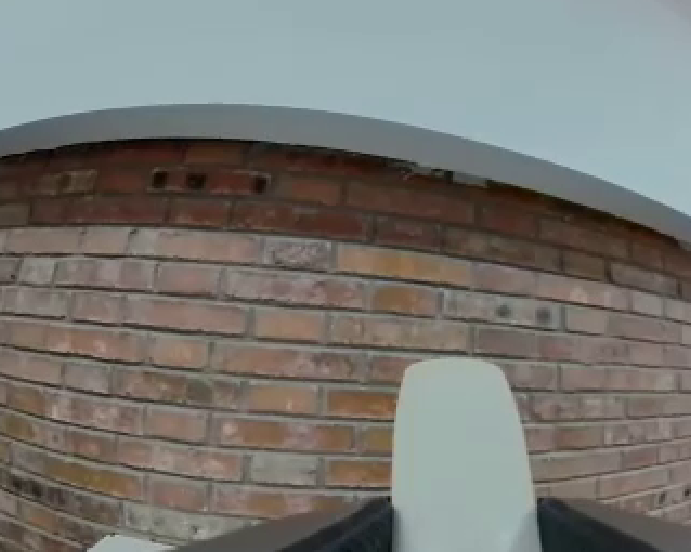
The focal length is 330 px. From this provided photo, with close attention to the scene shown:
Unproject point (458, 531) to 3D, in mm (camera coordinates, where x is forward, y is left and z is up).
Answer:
(73, -28, -74)

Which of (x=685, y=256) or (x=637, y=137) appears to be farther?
(x=685, y=256)

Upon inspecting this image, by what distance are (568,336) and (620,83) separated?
559 mm

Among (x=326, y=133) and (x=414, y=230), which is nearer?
(x=326, y=133)

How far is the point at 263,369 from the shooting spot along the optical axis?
534mm

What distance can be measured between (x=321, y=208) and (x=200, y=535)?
0.60m

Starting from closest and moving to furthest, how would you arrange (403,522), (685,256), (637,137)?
(403,522), (637,137), (685,256)

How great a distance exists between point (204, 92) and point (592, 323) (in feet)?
2.58

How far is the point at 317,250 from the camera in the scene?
1.884ft

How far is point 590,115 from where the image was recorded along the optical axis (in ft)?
1.54

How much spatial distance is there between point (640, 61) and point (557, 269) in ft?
1.88

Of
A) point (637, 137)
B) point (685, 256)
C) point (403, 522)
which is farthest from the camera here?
point (685, 256)

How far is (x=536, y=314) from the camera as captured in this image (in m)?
0.53

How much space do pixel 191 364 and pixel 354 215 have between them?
14.37 inches

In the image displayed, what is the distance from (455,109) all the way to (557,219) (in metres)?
0.31

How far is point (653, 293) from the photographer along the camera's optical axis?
523 millimetres

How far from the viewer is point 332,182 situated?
23.65 inches

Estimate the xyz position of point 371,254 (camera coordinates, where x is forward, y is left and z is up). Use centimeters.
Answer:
(56.8, -4.3, 3.7)

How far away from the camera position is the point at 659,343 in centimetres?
49.5

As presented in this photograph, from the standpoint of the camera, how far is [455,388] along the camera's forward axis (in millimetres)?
104

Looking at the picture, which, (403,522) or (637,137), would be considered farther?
(637,137)

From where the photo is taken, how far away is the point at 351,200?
23.30 inches

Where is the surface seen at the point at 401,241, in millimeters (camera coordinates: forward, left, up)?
(570, -94, 61)
